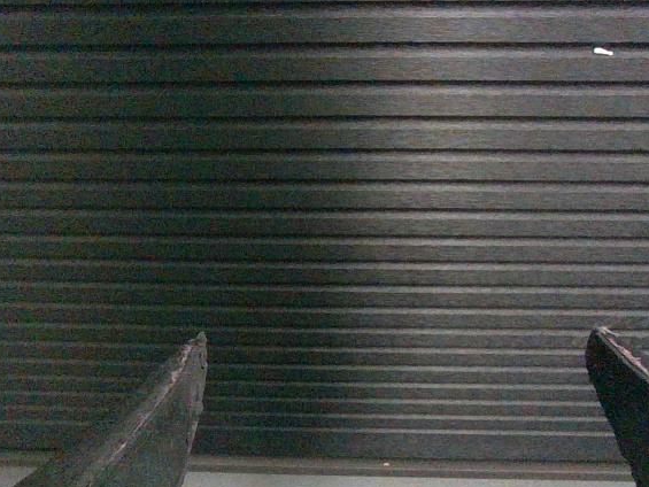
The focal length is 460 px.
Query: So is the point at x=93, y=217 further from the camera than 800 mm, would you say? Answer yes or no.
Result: no
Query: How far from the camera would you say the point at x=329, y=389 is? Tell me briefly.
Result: 451 mm from the camera.
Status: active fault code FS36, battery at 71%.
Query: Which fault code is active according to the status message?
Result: The active fault code is FS36.
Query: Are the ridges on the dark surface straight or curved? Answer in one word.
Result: Straight
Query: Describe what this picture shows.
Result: Two dark, worn gripper fingers are spread apart in front of a dark surface with horizontal ridges, with a pale strip along the bottom.
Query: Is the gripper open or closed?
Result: It is open.
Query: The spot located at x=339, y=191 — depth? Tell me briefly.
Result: Somewhere near 337 mm.
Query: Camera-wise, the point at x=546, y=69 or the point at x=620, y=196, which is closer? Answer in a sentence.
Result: The point at x=546, y=69 is in front.
